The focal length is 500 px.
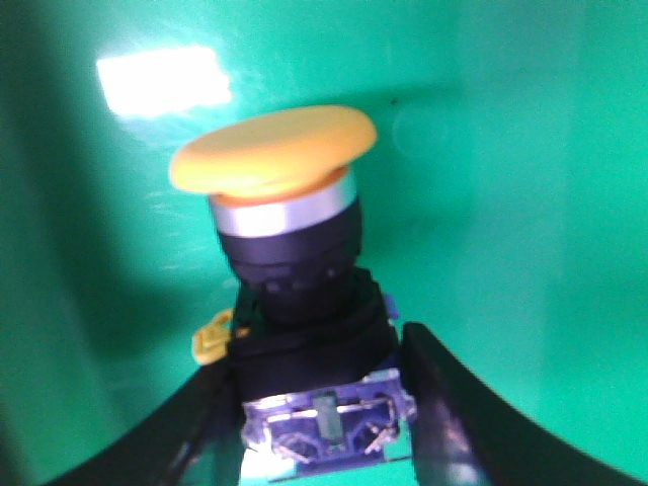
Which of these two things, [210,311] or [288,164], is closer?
[288,164]

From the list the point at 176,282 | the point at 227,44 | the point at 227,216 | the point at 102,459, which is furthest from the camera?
the point at 176,282

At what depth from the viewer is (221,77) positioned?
0.421 feet

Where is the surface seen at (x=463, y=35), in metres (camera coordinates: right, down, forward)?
(0.037, -0.051, 0.130)

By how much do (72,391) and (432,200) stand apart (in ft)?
0.39

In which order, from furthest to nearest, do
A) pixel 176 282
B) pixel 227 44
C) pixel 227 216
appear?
1. pixel 176 282
2. pixel 227 44
3. pixel 227 216

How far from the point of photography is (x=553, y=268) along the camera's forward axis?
15.4 cm

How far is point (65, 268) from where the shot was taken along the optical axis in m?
0.14

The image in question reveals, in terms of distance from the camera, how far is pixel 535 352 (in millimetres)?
162

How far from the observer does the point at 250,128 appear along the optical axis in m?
0.10

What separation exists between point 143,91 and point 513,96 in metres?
0.10

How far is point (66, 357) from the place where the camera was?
145 mm

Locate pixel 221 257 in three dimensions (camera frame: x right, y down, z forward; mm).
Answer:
(-29, 8, 145)

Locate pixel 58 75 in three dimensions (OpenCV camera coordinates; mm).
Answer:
(-65, -39, 125)

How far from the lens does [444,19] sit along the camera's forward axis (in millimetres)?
129

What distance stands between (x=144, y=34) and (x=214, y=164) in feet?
0.20

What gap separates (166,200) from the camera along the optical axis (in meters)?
0.14

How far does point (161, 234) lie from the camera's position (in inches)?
5.58

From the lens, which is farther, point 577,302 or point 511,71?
point 577,302

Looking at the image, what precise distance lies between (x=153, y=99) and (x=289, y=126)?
51 millimetres

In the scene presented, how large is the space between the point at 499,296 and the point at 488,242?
18mm

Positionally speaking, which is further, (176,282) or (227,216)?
(176,282)

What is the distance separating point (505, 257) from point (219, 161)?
0.10 metres
